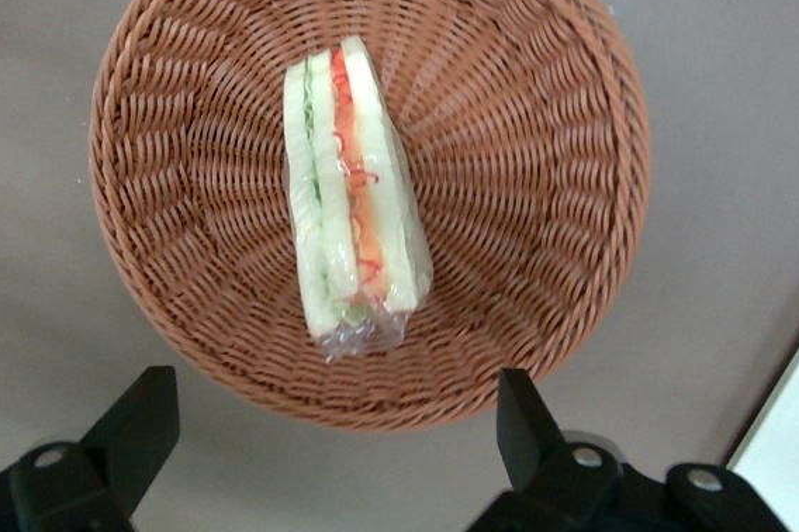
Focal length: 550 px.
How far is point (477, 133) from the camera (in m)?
0.308
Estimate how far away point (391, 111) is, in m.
0.306
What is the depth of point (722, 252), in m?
0.330
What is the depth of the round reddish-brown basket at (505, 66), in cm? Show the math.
True size: about 28.8 cm
Edge pixels: (90, 153), (647, 153)
Apparent size = 647 - 90 = 557 px
Depth = focal length * true size / apparent size = 550 * 28.8 / 557 = 28.4 cm
